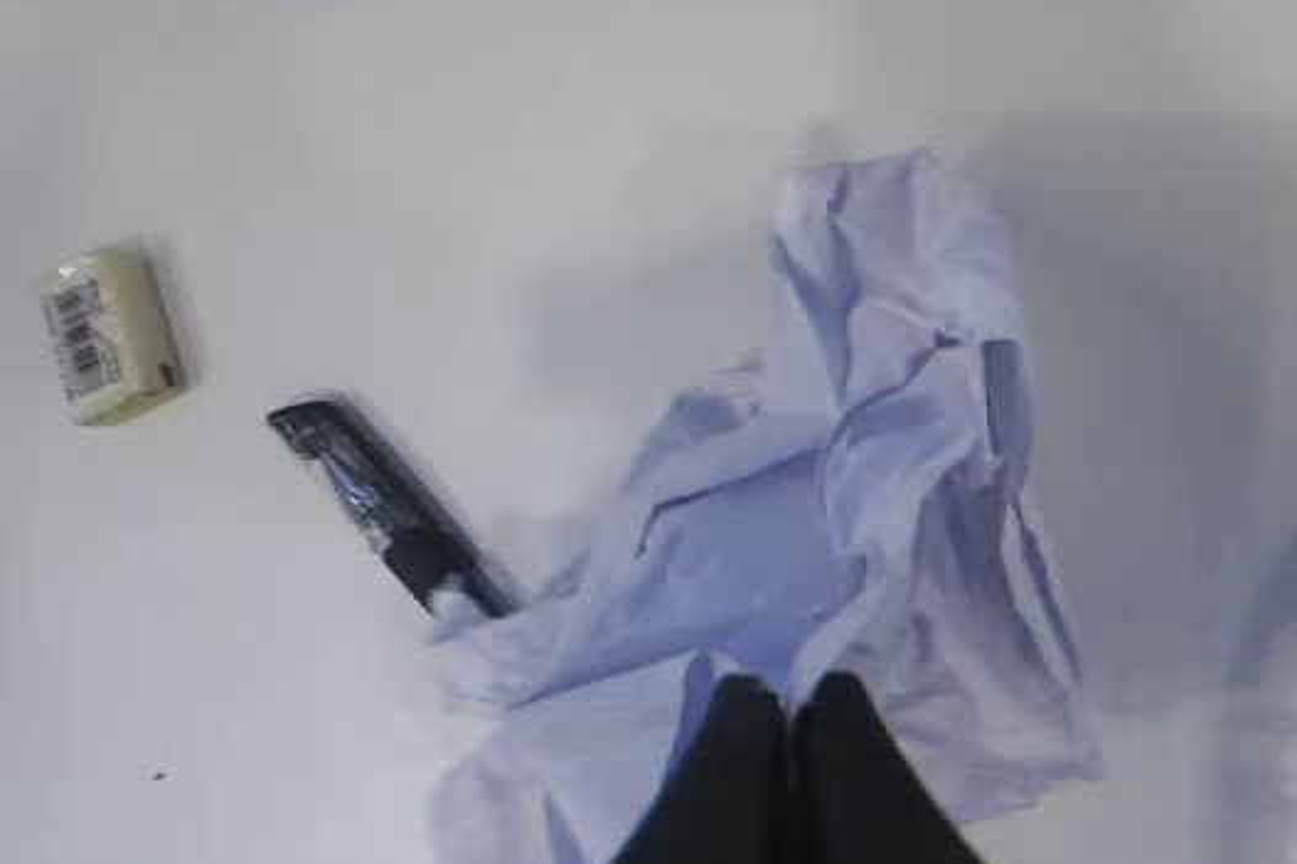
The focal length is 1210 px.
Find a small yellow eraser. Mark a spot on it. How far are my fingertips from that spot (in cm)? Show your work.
Where the fingertips would meet: at (781, 710), depth ≈ 12.1 cm
Small yellow eraser: at (107, 318), depth ≈ 25.2 cm
Forward = object depth − fingertip depth = 25.2 − 12.1 = 13.1 cm
Right of the fingertips ≈ -14.1 cm
Down from the fingertips ≈ -5.4 cm
Total distance = √(forward² + right² + down²) = √(13.1² + (-14.1)² + (-5.4)²) = 20.0 cm
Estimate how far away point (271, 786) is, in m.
0.255
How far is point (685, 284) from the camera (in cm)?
22.4
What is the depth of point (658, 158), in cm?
22.6
